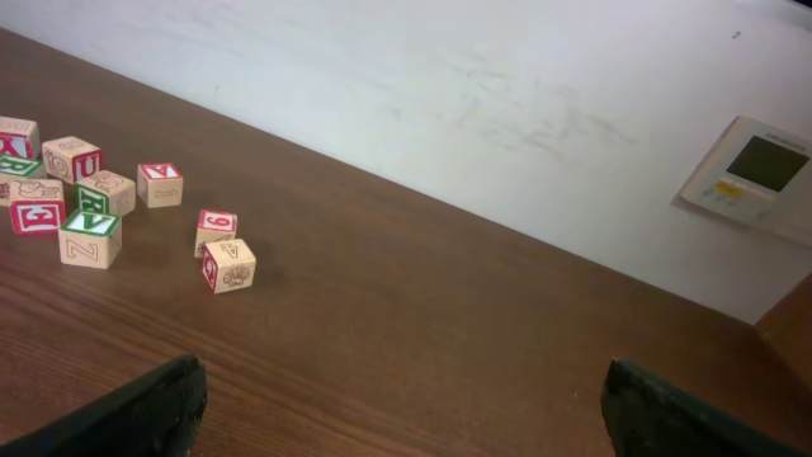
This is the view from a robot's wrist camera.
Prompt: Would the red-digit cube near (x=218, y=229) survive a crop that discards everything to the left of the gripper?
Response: No.

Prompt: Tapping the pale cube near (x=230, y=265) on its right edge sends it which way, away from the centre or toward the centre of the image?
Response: Away from the centre.

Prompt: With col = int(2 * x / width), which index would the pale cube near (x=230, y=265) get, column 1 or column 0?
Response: Column 0.

